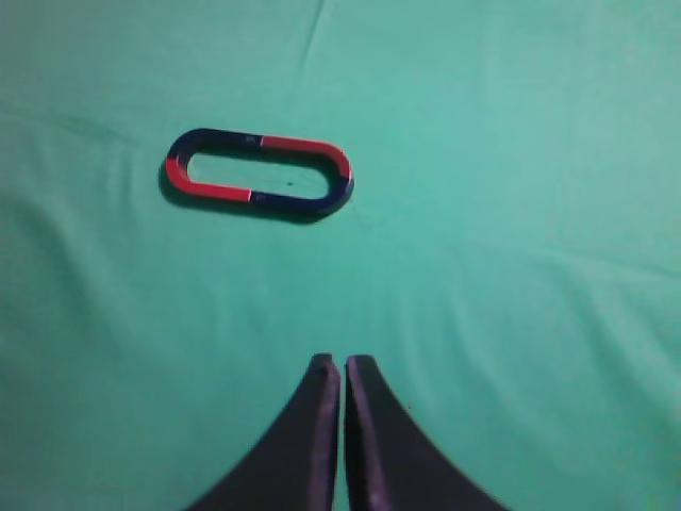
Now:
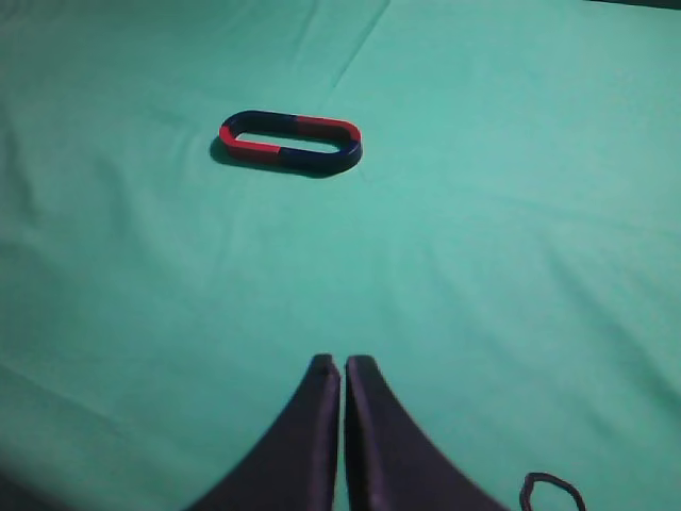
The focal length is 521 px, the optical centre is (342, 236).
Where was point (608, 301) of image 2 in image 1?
[638, 378]
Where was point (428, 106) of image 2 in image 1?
[427, 104]
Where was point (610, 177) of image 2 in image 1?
[648, 205]
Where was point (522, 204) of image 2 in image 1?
[546, 252]
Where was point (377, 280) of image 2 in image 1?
[391, 366]
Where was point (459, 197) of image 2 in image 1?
[473, 245]
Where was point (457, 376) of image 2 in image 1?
[484, 478]
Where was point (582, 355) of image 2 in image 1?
[609, 444]
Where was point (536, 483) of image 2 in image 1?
out of view
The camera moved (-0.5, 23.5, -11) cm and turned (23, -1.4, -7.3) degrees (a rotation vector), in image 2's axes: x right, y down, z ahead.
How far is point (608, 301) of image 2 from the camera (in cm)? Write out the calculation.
Same point in image 1: (638, 378)
Lens distortion: small
Corrected for the turn = (638, 378) rotated by (-23, 1.4, 7.3) degrees = (691, 704)
Parallax in y = 704 - 301 = 403 px
Pixels from centre = 704 - 236 = 468 px
Depth = (focal length * move down - pixels from centre * move ahead) / parallax = (521 * 23.5 - 468 * (-11)) / 403 = (12243.5 - (-5148)) / 403 = 17391.5 / 403 = 43.2 cm
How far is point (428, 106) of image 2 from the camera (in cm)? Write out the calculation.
Same point in image 1: (427, 104)
Lens distortion: small
Corrected for the turn = (427, 104) rotated by (-23, 1.4, 7.3) degrees = (441, 328)
Parallax in y = 328 - 106 = 222 px
Pixels from centre = 328 - 236 = 92 px
Depth = (focal length * move down - pixels from centre * move ahead) / parallax = (521 * 23.5 - 92 * (-11)) / 222 = (12243.5 - (-1012)) / 222 = 13255.5 / 222 = 59.7 cm
